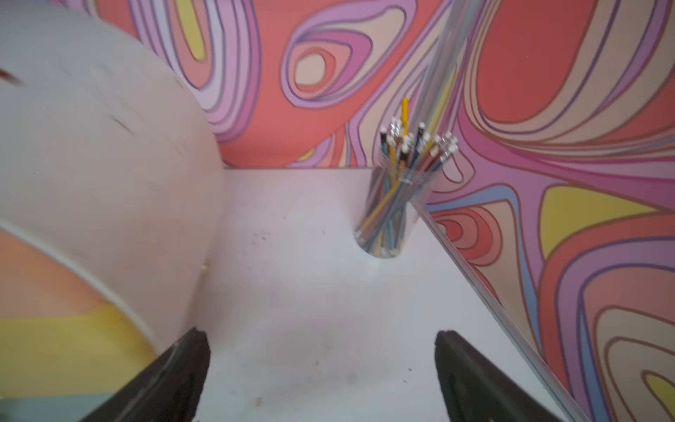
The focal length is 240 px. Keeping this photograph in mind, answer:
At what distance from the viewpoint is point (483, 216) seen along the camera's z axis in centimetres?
41.1

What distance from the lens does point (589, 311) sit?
0.925ft

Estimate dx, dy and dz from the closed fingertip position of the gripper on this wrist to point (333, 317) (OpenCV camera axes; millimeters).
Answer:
(8, 74, 200)

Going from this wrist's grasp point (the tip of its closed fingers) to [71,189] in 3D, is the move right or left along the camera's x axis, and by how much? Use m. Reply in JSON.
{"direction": "left", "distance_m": 0.110}

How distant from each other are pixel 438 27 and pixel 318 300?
51.4 centimetres

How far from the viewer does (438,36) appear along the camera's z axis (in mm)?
462

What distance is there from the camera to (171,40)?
380mm

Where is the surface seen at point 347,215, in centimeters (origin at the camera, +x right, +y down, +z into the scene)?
(3.9, 0.9, 44.3)

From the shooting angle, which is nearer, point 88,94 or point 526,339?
point 88,94

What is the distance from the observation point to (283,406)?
8.88 inches

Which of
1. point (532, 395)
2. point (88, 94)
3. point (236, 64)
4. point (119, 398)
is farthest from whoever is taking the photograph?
point (236, 64)

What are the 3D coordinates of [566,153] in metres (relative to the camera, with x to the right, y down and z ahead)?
(0.300, -0.066, 0.295)

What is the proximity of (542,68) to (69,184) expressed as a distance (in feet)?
1.58

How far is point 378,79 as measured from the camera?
1.612 ft

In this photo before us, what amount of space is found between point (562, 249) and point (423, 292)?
0.588 ft

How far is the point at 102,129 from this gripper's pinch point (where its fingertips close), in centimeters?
14.8

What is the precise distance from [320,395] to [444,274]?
0.25m

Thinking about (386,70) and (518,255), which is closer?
(518,255)

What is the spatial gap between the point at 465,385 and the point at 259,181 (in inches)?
17.93

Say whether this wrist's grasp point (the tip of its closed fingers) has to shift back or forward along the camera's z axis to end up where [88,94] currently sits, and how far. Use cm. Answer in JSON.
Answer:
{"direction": "forward", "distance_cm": 2.5}

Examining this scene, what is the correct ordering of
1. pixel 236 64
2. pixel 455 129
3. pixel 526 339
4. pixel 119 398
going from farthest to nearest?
pixel 455 129, pixel 236 64, pixel 526 339, pixel 119 398

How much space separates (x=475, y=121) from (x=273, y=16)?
385 mm

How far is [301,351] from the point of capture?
263 mm

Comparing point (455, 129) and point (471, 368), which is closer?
point (471, 368)

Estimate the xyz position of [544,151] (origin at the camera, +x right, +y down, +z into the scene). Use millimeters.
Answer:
(294, -75, 319)

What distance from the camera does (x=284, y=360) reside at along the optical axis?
25.3 centimetres

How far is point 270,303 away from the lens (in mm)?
297
